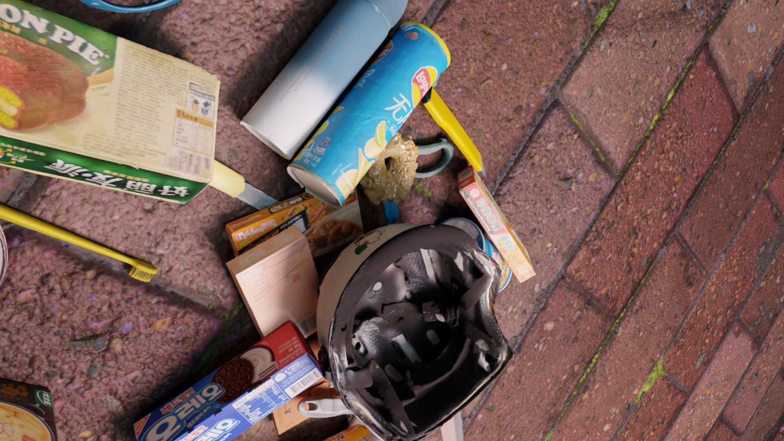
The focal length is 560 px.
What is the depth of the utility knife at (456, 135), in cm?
71.6
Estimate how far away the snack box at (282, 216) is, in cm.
64.7
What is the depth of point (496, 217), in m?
0.746
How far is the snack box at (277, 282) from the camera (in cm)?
64.0
